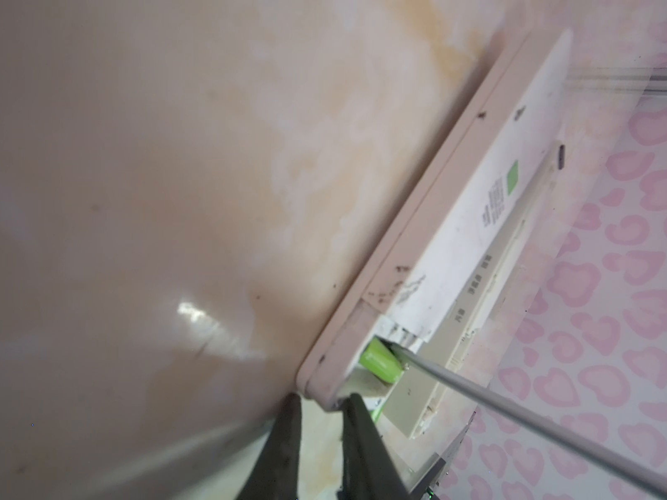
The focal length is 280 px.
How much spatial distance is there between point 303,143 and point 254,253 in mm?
25

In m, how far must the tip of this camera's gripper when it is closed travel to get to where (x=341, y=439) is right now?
0.057

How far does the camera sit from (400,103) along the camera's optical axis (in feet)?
0.252

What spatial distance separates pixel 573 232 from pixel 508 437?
0.446m

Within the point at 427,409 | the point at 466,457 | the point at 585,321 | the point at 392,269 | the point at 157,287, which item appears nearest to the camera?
the point at 157,287

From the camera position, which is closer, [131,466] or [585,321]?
[131,466]

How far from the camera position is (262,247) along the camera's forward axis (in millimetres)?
62

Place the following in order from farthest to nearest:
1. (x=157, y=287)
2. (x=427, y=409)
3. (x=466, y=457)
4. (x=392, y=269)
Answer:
(x=466, y=457) > (x=427, y=409) > (x=392, y=269) > (x=157, y=287)

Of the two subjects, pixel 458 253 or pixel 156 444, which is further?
pixel 458 253

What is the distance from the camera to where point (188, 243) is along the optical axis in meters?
0.050

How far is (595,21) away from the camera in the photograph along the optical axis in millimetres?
171

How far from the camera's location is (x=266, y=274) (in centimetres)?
6.6

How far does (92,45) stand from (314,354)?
0.264ft

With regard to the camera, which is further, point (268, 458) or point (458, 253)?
point (458, 253)

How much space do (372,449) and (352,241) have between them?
51mm

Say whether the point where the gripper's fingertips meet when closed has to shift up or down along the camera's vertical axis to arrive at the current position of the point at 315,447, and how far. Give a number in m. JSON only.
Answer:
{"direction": "down", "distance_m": 0.029}

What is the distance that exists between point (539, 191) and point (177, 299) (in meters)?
0.156

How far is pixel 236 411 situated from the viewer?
7.6 centimetres

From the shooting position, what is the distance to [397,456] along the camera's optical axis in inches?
9.68

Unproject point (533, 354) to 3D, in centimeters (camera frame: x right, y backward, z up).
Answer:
(44.1, -64.0, -21.7)

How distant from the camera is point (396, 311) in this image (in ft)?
0.280

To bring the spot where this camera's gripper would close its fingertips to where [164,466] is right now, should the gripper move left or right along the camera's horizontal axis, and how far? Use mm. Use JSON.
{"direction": "left", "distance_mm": 36}

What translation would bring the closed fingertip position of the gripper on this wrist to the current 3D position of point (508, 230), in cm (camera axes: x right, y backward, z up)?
(8.6, -4.0, 5.9)

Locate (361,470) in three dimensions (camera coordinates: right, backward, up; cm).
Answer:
(0.6, -6.5, -4.8)

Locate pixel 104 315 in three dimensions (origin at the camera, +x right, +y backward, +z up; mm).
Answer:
(-38, -44, -10)

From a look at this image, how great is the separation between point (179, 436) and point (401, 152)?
92 mm

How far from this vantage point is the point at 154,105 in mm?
39
